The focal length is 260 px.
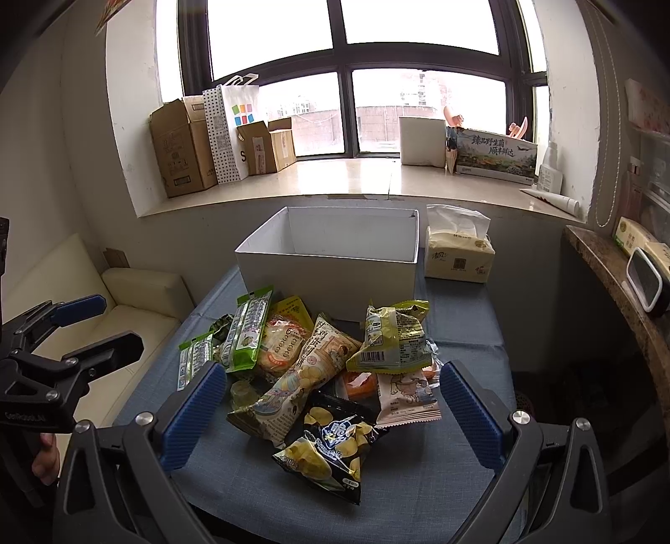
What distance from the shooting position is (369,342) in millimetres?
281

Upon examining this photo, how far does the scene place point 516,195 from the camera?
529 mm

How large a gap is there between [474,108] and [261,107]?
92.2cm

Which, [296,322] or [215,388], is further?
[296,322]

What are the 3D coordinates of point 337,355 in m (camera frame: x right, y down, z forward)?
(0.009, 0.078, 0.303)

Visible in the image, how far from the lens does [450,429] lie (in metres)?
0.248

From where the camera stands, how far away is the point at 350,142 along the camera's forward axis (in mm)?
956

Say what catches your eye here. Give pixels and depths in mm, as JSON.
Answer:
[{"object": "box", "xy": [330, 260], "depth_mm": 352}, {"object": "tissue pack", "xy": [458, 250], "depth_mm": 429}, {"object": "yellow-green packet", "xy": [393, 339], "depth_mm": 272}, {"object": "dark chip bag", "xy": [330, 448], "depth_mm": 236}]

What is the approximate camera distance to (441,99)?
2.493 ft

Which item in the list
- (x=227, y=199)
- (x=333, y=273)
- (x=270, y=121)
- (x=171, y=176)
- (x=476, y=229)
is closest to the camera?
(x=333, y=273)

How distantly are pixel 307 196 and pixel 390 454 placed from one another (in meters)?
0.544

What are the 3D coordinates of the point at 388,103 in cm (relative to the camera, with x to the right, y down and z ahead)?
(23.7, -76.6, 83.3)

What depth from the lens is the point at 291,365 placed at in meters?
0.321

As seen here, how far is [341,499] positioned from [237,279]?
0.481 metres

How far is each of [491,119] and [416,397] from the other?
1.123 metres

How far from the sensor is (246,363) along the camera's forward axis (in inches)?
12.01

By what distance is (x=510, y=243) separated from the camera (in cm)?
50.3

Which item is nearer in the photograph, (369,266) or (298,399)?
(298,399)
